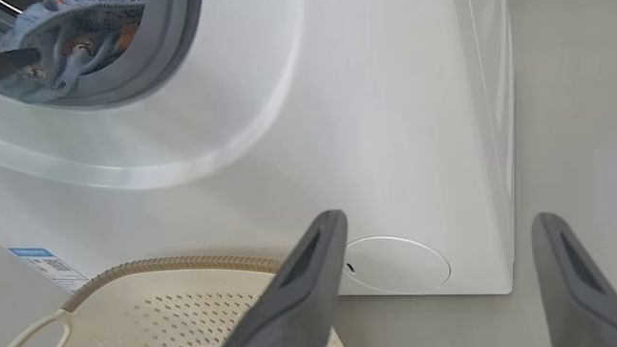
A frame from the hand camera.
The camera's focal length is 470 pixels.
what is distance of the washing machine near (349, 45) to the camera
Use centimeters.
Roughly 26.7 cm.
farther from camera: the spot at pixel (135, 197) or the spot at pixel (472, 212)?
It would be the spot at pixel (135, 197).
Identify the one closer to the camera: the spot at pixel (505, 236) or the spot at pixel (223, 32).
Closer: the spot at pixel (223, 32)
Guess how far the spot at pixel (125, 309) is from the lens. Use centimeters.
53.4 cm, roughly.
